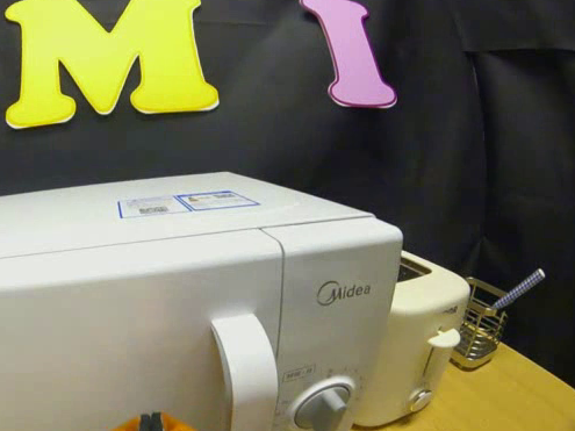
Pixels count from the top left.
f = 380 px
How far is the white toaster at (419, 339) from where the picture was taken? Approximately 10.8 in
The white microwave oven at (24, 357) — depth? Approximately 4.1 in
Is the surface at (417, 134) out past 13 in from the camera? Yes
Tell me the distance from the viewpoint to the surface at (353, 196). Approximately 28.1 in
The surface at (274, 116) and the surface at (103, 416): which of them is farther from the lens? The surface at (274, 116)
